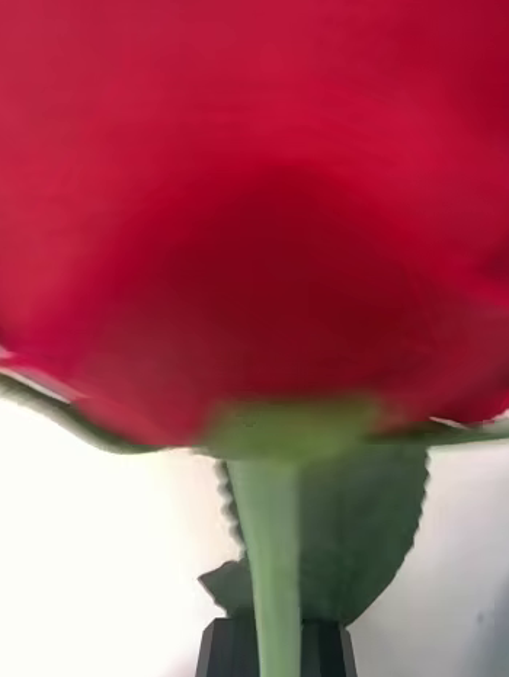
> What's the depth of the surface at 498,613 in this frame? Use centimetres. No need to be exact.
Approximately 11 centimetres.
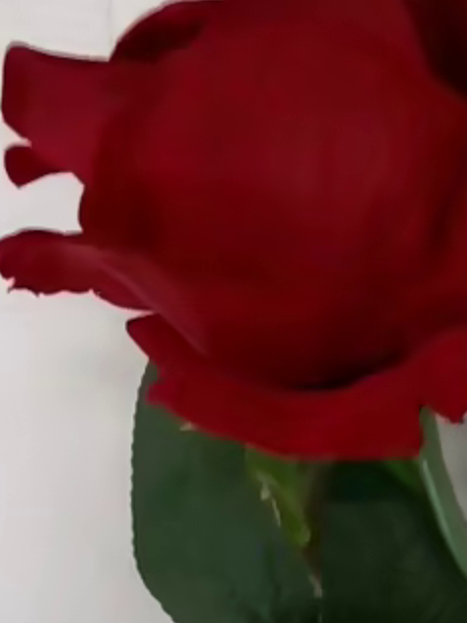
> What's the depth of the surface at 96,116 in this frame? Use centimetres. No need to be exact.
Approximately 10 centimetres.
